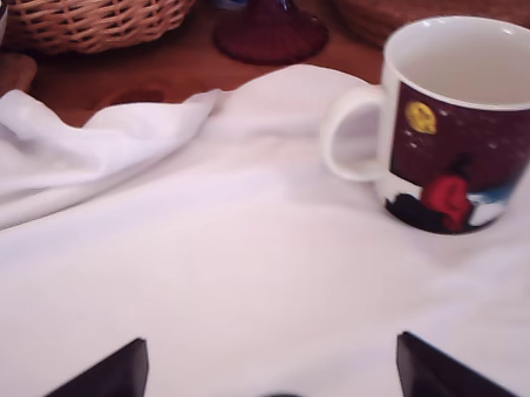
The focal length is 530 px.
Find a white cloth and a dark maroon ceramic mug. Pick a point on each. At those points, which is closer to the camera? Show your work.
White cloth: at (264, 273), depth ≈ 24.6 cm
Dark maroon ceramic mug: at (473, 89), depth ≈ 28.2 cm
Compare the depths: 24.6 < 28.2
Answer: white cloth
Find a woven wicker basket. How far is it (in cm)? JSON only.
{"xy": [79, 0], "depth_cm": 35.2}
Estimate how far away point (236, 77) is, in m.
0.386
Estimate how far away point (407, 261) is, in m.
0.252
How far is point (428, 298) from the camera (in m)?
0.235
